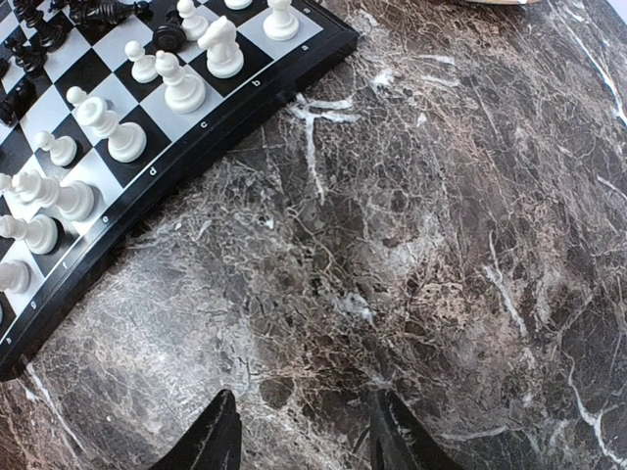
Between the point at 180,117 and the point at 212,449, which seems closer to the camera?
the point at 212,449

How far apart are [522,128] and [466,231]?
7.9 centimetres

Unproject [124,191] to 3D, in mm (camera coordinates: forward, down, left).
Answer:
(139, -20, 82)

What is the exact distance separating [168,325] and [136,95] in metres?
0.12

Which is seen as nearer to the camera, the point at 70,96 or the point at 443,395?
the point at 70,96

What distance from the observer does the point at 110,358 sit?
14.5cm

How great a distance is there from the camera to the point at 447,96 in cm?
16.6

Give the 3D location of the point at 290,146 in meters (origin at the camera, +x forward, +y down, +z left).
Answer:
(0.160, -0.044, 0.007)

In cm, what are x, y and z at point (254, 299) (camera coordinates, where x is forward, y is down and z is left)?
(15.1, 2.9, 2.3)

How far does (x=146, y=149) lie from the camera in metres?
0.14

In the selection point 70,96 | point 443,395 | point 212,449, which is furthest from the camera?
point 443,395

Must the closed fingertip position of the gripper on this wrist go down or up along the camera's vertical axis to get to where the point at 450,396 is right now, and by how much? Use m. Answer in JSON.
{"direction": "down", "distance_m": 0.029}

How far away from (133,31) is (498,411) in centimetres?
29.4

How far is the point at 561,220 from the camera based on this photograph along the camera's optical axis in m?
0.16

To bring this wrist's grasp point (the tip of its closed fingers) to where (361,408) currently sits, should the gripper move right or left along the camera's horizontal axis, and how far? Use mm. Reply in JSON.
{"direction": "right", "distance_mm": 27}

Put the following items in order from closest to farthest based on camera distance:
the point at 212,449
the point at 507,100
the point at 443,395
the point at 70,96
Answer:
the point at 212,449
the point at 70,96
the point at 443,395
the point at 507,100

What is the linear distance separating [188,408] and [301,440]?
0.06 meters

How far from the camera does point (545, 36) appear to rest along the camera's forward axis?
177 mm

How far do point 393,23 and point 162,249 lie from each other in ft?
0.61

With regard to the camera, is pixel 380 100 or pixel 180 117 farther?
pixel 380 100

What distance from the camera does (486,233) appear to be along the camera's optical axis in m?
0.16

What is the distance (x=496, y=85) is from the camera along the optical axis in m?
0.17

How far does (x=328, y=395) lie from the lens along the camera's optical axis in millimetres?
145

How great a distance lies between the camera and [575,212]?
15.9 centimetres

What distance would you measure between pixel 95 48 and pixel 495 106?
0.780 ft

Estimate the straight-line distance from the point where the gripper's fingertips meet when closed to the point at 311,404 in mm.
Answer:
58

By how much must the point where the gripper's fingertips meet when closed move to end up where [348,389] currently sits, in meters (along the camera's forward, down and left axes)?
(0.052, 0.020, -0.020)
